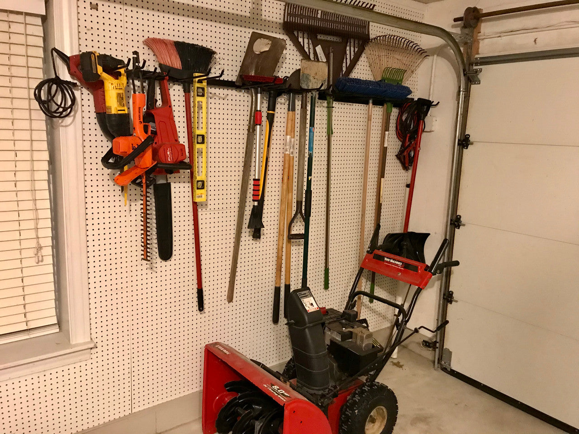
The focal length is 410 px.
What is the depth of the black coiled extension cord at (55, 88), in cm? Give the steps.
Edge pixels: (53, 48), (62, 118)
Physical span ≈ 27.5 cm
Span in pixels = √((62 - 53)² + (118 - 48)²) = 71 px
Distance = focal length × physical span / span in pixels = 410 × 27.5 / 71 = 158.8 cm
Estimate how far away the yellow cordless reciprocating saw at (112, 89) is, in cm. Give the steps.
Edge pixels: (109, 55), (114, 136)
Physical span ≈ 31.7 cm
Span in pixels = √((114 - 109)² + (136 - 55)²) = 81 px
Distance = focal length × physical span / span in pixels = 410 × 31.7 / 81 = 160.5 cm
